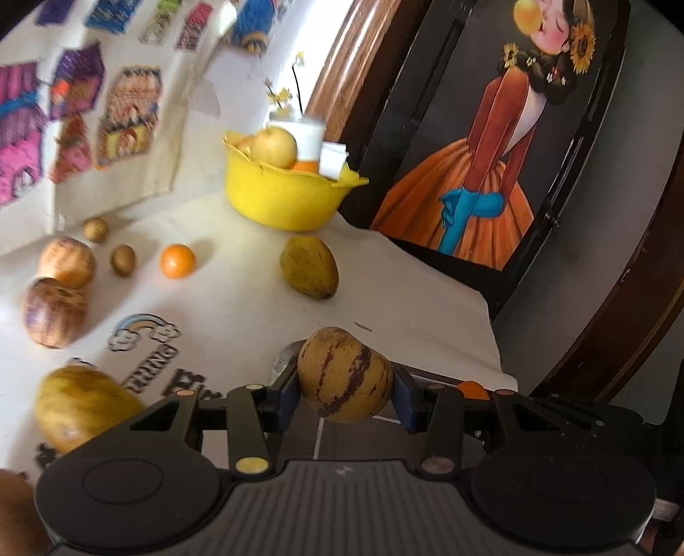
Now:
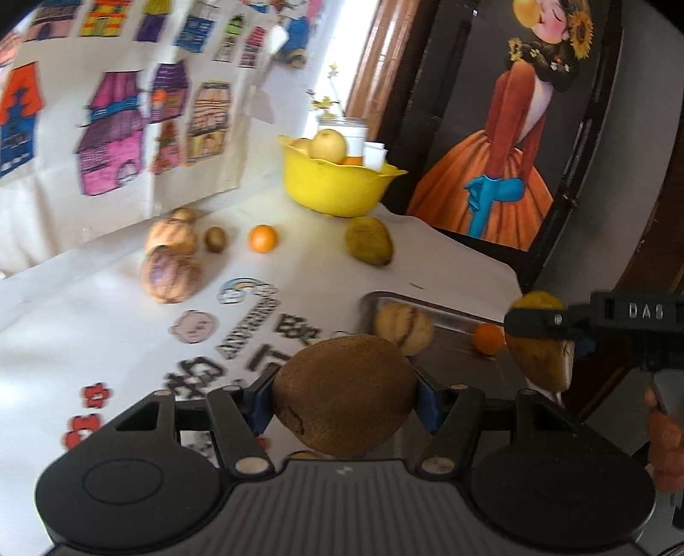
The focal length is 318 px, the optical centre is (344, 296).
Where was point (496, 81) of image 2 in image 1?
[486, 87]
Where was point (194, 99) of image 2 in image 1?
[110, 88]
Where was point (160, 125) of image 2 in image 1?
[63, 123]
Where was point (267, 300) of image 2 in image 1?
[165, 348]
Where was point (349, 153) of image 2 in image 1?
[300, 156]
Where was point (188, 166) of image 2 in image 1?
[100, 169]
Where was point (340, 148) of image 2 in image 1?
[287, 150]
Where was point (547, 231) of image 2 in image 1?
[525, 250]
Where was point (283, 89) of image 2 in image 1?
[233, 77]
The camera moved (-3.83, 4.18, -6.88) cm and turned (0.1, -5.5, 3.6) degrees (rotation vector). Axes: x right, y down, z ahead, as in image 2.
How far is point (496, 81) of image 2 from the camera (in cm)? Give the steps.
In image 1: (486, 87)
Lens distortion: too large to triangulate
Estimated depth ~ 66.9 cm
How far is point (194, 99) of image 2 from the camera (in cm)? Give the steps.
In image 1: (110, 88)
Lens distortion: too large to triangulate
Estimated depth ~ 26.2 cm
